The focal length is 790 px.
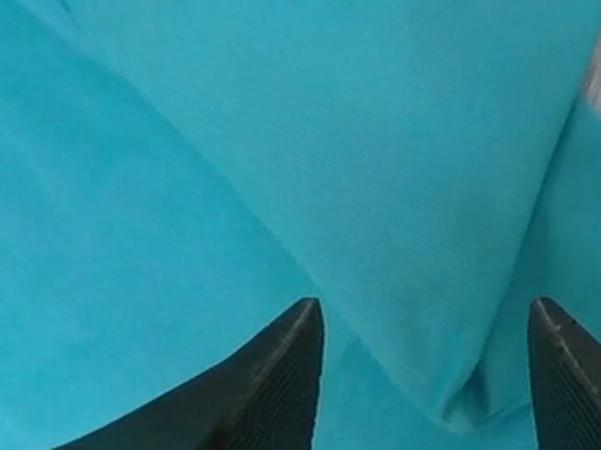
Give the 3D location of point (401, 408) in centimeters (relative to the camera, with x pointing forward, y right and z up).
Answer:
(22.9, 3.0, -5.3)

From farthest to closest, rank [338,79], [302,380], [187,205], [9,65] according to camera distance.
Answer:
[9,65] → [187,205] → [338,79] → [302,380]

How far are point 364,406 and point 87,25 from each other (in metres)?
0.14

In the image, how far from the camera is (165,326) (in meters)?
0.26

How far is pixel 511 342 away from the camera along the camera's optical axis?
0.671 feet

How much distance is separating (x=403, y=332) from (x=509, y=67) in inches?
2.96

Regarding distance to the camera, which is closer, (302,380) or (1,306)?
(302,380)

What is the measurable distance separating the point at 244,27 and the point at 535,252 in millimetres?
103

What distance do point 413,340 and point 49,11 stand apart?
14.3 cm

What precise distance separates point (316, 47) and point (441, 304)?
78mm

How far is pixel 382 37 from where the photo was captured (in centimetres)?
21.2

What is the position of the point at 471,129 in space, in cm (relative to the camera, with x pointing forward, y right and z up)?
(20.5, 4.5, 2.5)

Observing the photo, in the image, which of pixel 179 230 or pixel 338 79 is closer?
pixel 338 79

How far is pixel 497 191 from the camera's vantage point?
0.20 metres

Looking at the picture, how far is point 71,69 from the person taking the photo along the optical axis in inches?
10.11

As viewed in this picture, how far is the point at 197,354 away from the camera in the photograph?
25.4cm

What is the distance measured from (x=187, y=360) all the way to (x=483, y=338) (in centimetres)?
9.8

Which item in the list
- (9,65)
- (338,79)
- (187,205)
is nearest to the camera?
(338,79)

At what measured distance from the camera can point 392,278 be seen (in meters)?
0.21

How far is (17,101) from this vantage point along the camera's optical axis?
267 millimetres

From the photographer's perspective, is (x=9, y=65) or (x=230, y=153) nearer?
(x=230, y=153)

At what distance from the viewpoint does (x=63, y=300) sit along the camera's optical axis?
0.27 metres

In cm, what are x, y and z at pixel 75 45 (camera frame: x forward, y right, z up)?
(24.0, -6.4, 5.2)
